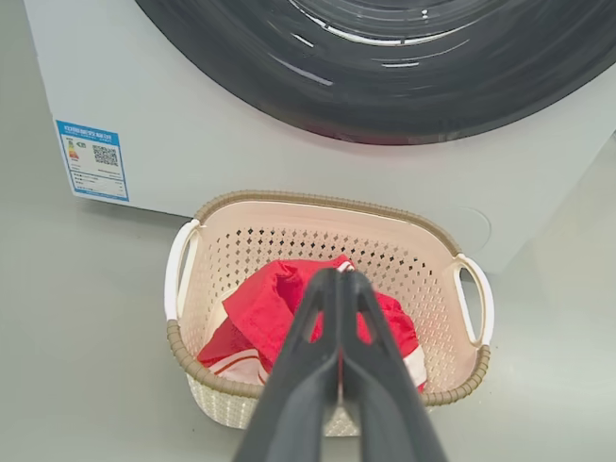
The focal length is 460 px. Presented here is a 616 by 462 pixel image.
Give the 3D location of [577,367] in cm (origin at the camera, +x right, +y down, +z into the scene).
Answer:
(35.2, 17.9, 58.1)

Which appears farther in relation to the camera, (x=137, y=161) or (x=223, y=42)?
(x=137, y=161)

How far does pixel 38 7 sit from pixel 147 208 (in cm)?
25.1

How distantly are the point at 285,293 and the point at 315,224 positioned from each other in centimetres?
11.3

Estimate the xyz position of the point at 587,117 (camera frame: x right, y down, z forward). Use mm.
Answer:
(275, -111, 427)

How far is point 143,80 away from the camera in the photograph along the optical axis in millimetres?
453

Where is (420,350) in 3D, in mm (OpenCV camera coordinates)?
(120, 127, 489)

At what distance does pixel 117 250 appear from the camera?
575 mm

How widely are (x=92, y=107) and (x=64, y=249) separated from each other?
17.9cm

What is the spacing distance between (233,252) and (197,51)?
0.683 feet

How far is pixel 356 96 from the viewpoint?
0.40m

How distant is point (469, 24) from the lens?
0.38 metres

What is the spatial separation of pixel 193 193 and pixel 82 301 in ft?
0.54

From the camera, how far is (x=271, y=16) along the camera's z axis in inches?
14.85

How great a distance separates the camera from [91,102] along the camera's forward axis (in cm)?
48.0

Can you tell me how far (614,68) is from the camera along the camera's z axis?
38.5 centimetres

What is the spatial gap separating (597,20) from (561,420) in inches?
17.40

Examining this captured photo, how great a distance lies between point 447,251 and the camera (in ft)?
1.57

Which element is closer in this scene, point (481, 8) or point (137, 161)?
point (481, 8)

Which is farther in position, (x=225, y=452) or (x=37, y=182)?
(x=37, y=182)

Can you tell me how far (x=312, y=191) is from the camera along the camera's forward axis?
0.54m
